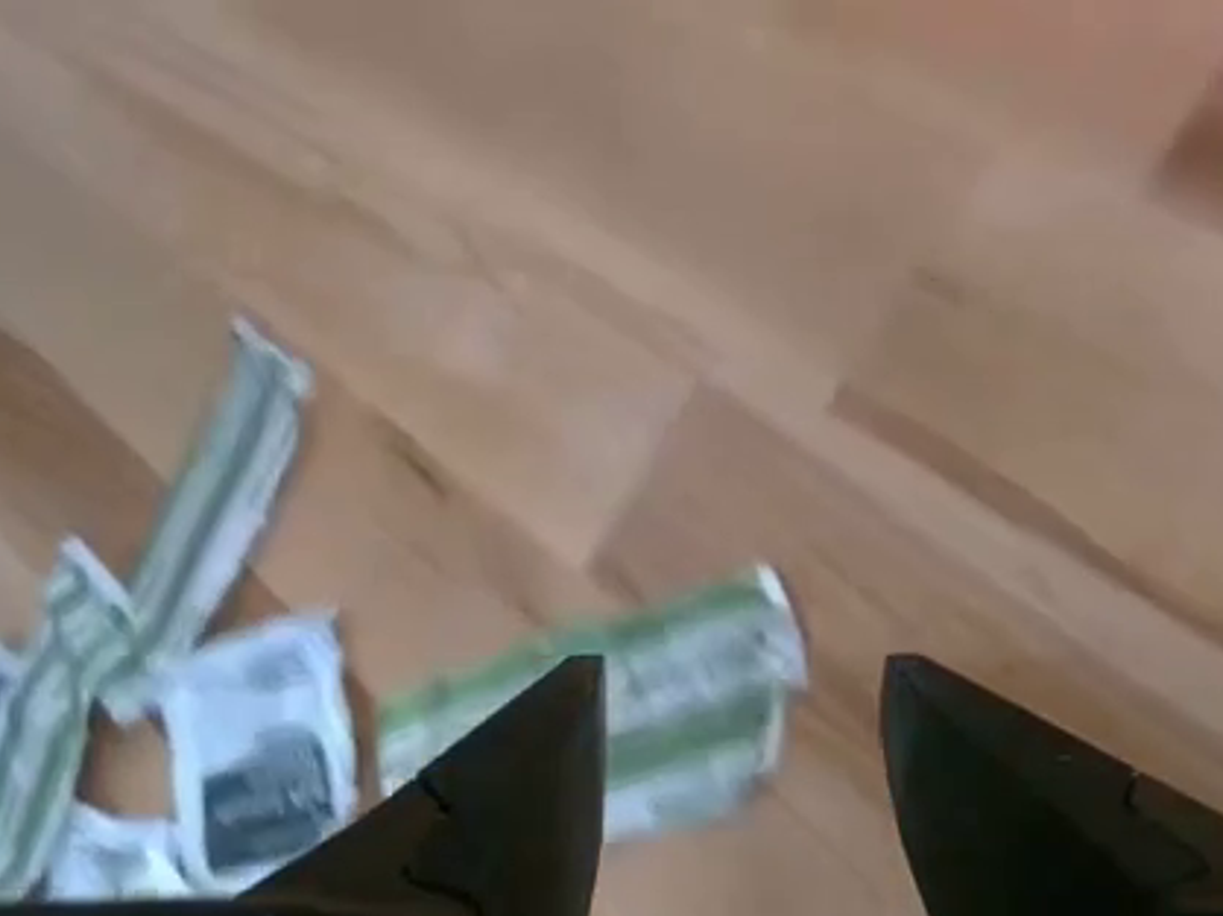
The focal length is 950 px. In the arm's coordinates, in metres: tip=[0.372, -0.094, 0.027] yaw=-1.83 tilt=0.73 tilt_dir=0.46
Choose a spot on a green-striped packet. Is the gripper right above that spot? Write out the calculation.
Green-striped packet: at (217, 501)
Going straight down, the gripper lands at: (858, 689)
Gap right in the image ≈ -0.140 m
Gap up in the image ≈ 0.040 m
Image right, in the arm's axes = (cos(yaw), sin(yaw)) = (cos(-1.83), sin(-1.83)) = (-0.256, -0.967)
Image up, in the arm's axes = (-sin(yaw), cos(yaw)) = (0.967, -0.256)
Move = gap right × image right + gap up × image up = -0.140 × (-0.256, -0.967) + 0.040 × (0.967, -0.256) = (0.075, 0.125) m
Goal = tip + move = (0.372, -0.094) + (0.075, 0.125) = (0.447, 0.031) m
Distance to move = √(0.075² + 0.125²) = 0.146 m
Lined up (within 0.02 m)? 0.146 ≥ 0.02, so no
